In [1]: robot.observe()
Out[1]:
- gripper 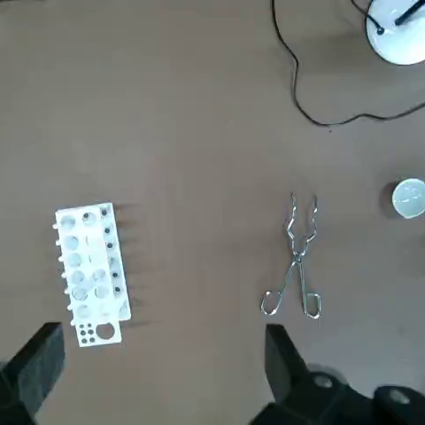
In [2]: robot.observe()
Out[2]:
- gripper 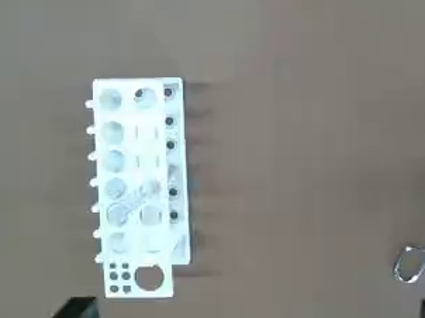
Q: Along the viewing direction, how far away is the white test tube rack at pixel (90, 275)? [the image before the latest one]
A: 543 millimeters.
